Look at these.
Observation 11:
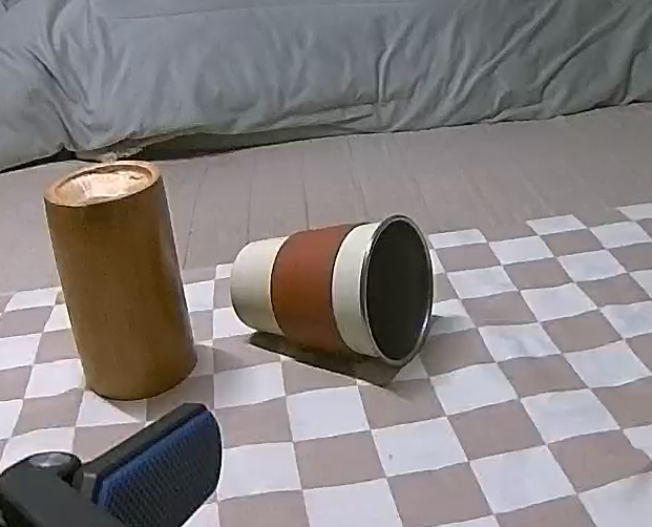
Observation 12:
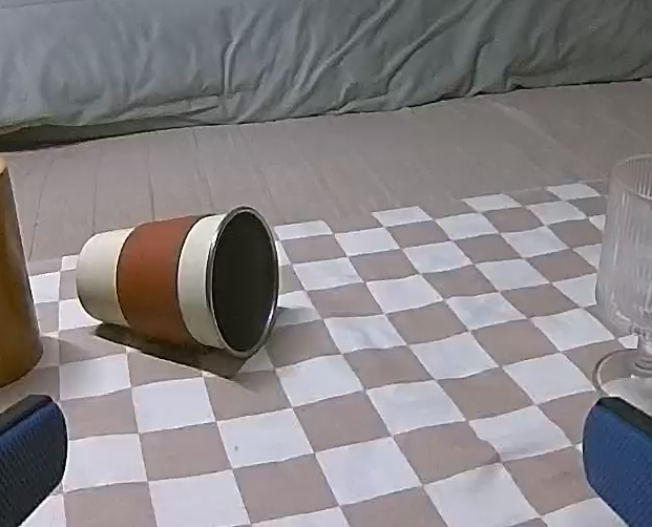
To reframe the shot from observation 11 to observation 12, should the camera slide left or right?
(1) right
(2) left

1

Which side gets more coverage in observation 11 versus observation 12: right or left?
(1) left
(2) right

1

